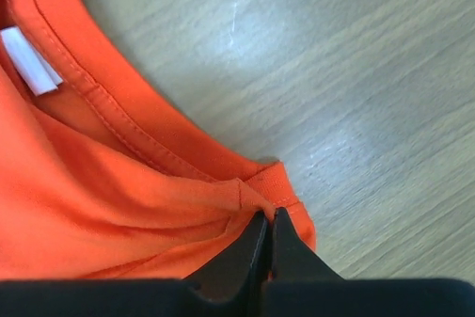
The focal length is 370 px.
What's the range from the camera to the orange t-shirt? Estimated at 161 mm.
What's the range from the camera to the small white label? Estimated at 153 mm.
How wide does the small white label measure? 11 mm wide.
